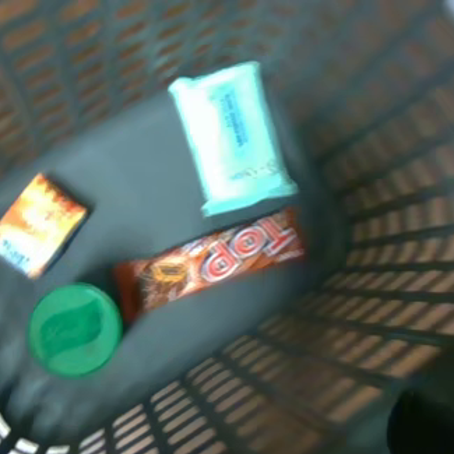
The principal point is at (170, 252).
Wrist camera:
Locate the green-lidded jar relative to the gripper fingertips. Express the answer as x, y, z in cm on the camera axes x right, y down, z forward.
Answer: (-6.6, 1.2, 22.4)
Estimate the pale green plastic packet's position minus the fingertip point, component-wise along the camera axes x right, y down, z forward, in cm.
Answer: (4.4, -17.4, 31.9)
